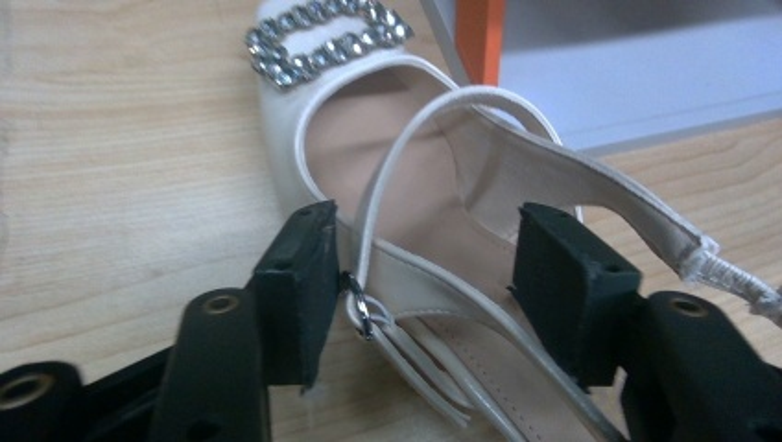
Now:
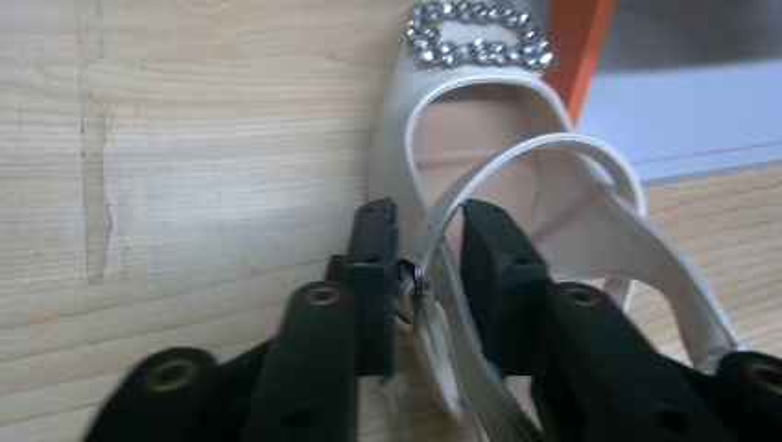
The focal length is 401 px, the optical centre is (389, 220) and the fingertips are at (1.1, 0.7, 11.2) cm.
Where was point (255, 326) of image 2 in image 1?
[157, 329]
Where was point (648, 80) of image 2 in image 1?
[575, 53]
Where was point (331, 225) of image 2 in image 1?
[238, 222]
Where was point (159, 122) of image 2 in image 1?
[62, 133]
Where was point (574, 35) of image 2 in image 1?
[474, 10]
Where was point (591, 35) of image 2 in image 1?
[490, 7]
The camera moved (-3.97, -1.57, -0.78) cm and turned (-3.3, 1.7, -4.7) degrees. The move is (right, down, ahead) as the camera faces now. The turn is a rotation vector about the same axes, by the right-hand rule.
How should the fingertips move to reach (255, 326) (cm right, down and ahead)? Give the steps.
In image 1: (157, 329)
Lens distortion: small
With the camera's turn undone = (157, 329) rotated by (3.3, -1.7, 4.7) degrees = (137, 286)
Disparity in x = 137 - 255 = -118 px
Pixels from centre = 137 - 389 = -252 px
Depth = (focal length * move right - pixels from centre * move ahead) / disparity = (401 * (-3.97) - (-252) * (-0.78)) / (-118) = (-1591.97 - 196.56) / (-118) = -1788.53 / (-118) = 15.2 cm
Right of the camera = (x - centre x) * depth / focal length = (255 - 389) * 15.2 / 401 = -5.1 cm
Down from the camera = (y - centre y) * depth / focal length = (326 - 220) * 15.2 / 401 = 4.0 cm
Offset = (right, down, depth) - fingertips = (-5.1, 4.0, 15.2) - (1.1, 0.7, 11.2) = (-6.2, 3.3, 4.0) cm
Between the fingers? no
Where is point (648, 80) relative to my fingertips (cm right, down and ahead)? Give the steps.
In image 1: (575, 53)
Lens distortion: small
With the camera's turn undone = (575, 53) rotated by (3.3, -1.7, 4.7) degrees = (579, 43)
Disparity in x = 579 - 648 = -69 px
Pixels from centre = 579 - 389 = 190 px
Depth = (focal length * move right - pixels from centre * move ahead) / disparity = (401 * (-3.97) - 190 * (-0.78)) / (-69) = (-1591.97 - (-148.2)) / (-69) = -1443.77 / (-69) = 20.9 cm
Right of the camera ~ 13.7 cm
Down from the camera ~ -7.4 cm
Offset = (right, down, depth) - fingertips = (13.7, -7.4, 20.9) - (1.1, 0.7, 11.2) = (12.6, -8.1, 9.7) cm
Between the fingers? no
